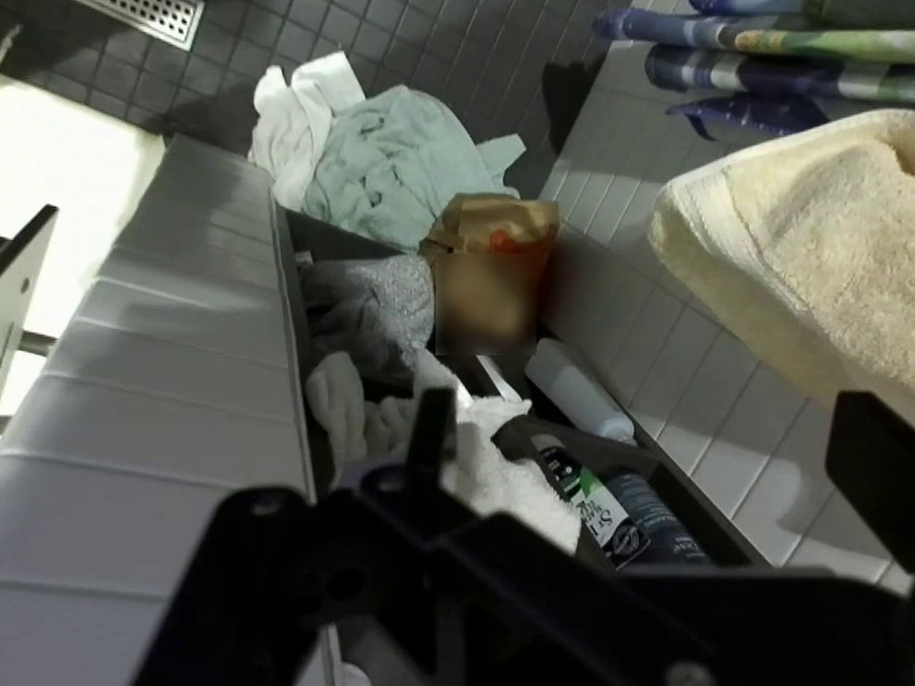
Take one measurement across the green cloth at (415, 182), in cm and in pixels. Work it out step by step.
True span ≈ 24.6 cm
Edges: (391, 245), (446, 106)
Span in the image = √((446 − 391)² + (245 − 106)²) = 149 px
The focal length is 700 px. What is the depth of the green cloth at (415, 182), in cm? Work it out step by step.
Depth = focal length × true span ÷ span in the image = 700 × 24.6 ÷ 149 = 115.6 cm
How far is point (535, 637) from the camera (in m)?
0.079
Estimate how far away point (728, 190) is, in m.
0.448
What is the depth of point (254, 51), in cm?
103.5
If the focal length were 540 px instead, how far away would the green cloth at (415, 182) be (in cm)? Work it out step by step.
Depth = focal length × true span ÷ span in the image = 540 × 24.6 ÷ 149 = 89.2 cm
